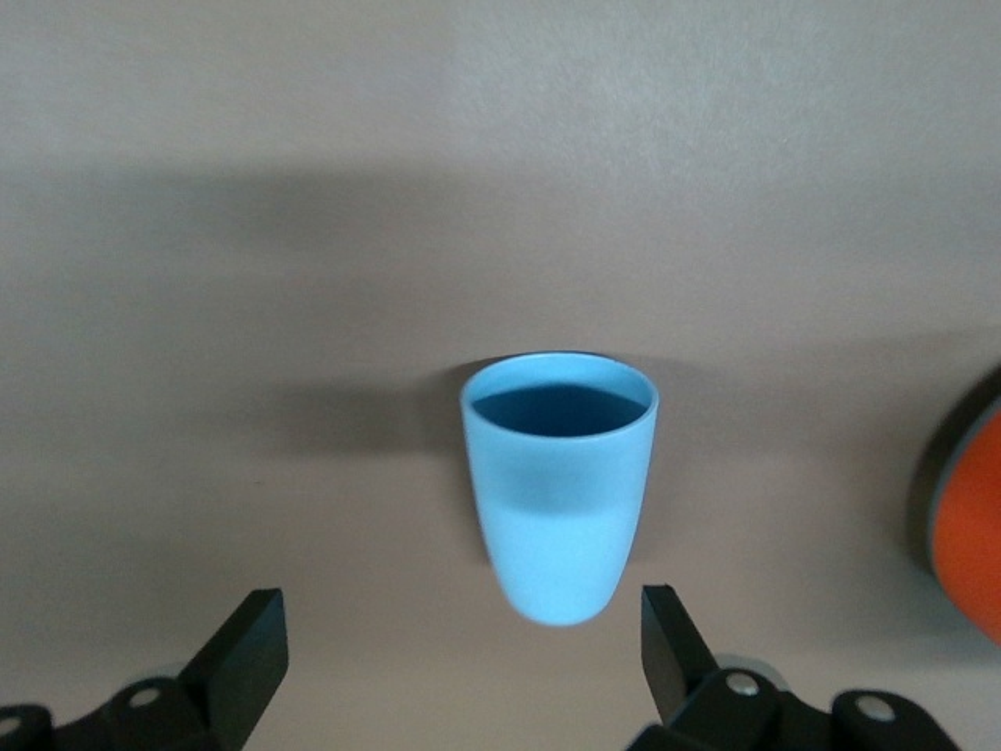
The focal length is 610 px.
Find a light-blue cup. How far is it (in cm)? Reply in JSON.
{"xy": [557, 423], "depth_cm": 28.3}
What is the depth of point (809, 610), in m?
0.334
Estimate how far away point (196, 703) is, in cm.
11.1
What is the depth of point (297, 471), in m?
0.293
